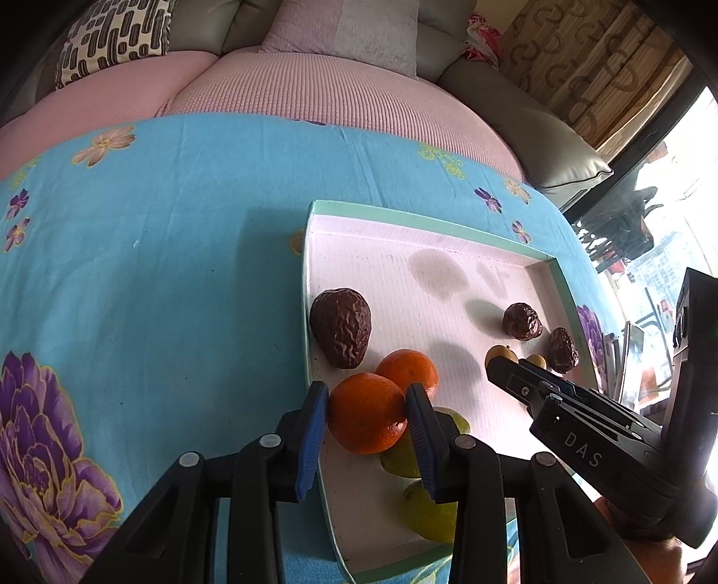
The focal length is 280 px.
Give an estimate of the distance between point (584, 324) and point (302, 132). Measure in m. Leave out the unit.
Answer: 0.443
Camera-to-point (302, 132) range in m? Leave out the unit.
Answer: 0.256
What's the depth to point (576, 163) in m? Leave out the unit.
Answer: 0.450
Give me the depth of point (584, 324). Measure in m. Leave out the unit.
Answer: 0.300
In this image, which is closer: point (542, 226) or point (426, 344)?
Answer: point (426, 344)
